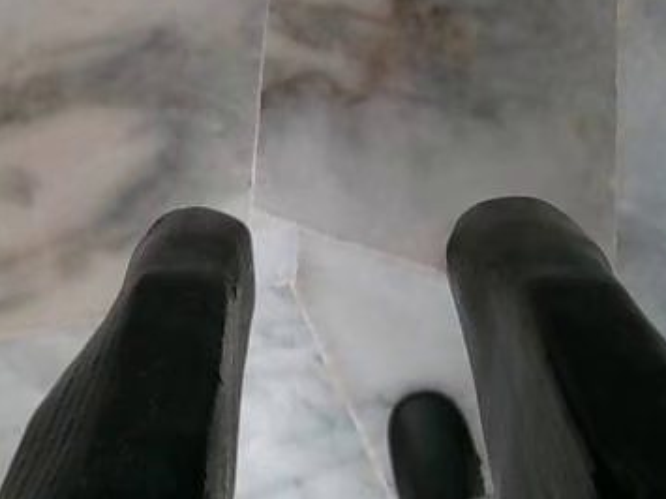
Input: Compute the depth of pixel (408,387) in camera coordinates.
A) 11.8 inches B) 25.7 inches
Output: B
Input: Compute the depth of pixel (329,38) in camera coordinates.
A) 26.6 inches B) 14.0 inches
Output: A
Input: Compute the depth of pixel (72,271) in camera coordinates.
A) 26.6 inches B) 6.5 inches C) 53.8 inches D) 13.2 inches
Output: A
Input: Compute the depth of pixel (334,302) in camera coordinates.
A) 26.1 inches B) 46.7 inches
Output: A
